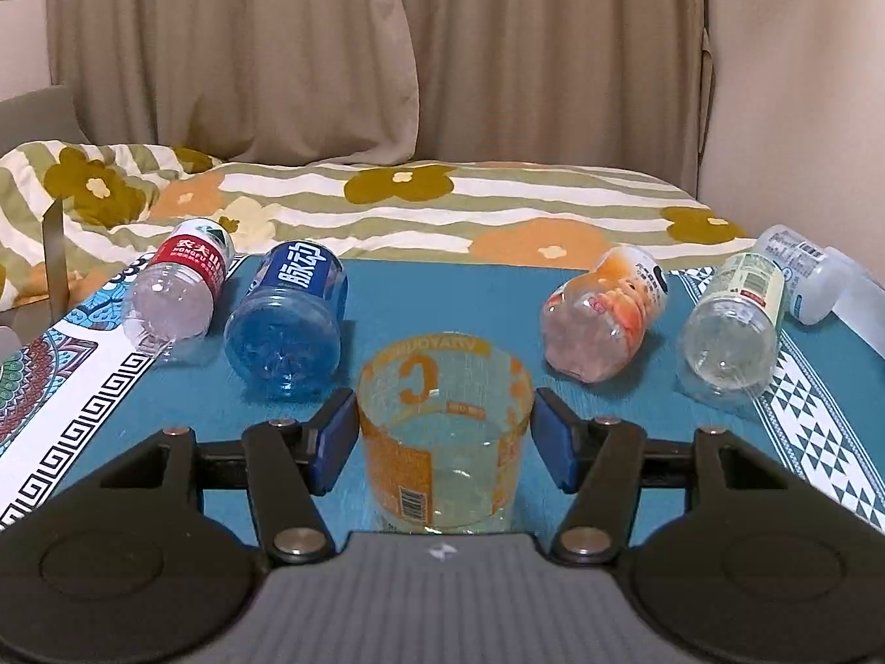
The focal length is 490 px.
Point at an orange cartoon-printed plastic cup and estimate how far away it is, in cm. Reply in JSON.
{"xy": [446, 402], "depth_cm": 15.9}
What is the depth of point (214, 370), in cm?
28.4
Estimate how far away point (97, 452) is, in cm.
21.2
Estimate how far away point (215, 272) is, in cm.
32.3
